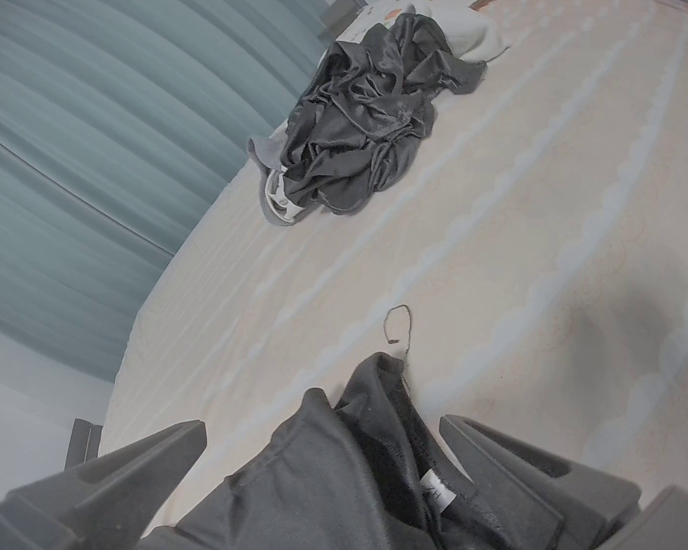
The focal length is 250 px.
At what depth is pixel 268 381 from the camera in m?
0.221

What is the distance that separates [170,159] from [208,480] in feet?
5.021

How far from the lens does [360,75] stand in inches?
11.07

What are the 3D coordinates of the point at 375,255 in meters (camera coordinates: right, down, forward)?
(0.028, -0.018, 0.227)

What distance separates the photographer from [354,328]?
198 millimetres

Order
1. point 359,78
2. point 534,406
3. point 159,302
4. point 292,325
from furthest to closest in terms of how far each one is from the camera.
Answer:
1. point 159,302
2. point 359,78
3. point 292,325
4. point 534,406

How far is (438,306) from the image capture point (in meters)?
0.165

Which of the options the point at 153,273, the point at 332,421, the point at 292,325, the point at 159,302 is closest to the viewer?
the point at 332,421

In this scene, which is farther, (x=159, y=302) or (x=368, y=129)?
(x=159, y=302)

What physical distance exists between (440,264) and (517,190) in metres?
0.084

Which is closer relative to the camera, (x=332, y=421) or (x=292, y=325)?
(x=332, y=421)

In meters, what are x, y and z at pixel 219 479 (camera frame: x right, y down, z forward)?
(-0.122, 0.204, 0.185)

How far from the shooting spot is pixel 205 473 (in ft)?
0.657

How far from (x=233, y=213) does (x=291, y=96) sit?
3.312 ft

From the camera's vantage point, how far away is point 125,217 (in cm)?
117.7

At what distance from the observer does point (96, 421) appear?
1.355m

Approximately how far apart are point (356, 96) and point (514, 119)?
0.176m

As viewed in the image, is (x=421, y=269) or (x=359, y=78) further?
(x=359, y=78)

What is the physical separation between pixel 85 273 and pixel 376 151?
2008 mm

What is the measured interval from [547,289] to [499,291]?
0.029m

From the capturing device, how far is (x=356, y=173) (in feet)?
0.895

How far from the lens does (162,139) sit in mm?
1075

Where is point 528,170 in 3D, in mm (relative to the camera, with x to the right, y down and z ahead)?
(146, -84, 170)
